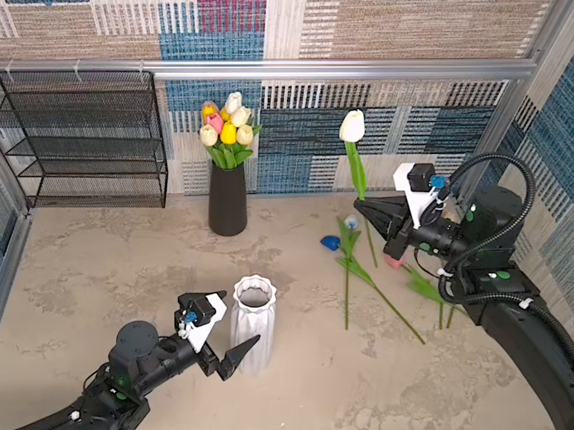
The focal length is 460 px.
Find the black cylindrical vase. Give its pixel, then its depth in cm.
(228, 189), 108.0 cm
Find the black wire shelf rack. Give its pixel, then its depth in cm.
(114, 154), 117.2 cm
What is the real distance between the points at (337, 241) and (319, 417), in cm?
42.6
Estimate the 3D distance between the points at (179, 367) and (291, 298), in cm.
42.3
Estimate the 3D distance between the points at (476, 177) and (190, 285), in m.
0.813
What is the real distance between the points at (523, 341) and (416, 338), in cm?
45.7
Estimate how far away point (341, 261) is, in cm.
108.7
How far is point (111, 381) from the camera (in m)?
0.679
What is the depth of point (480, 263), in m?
0.624
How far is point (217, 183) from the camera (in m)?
1.063
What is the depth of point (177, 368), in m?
0.690
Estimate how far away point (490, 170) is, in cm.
117.4
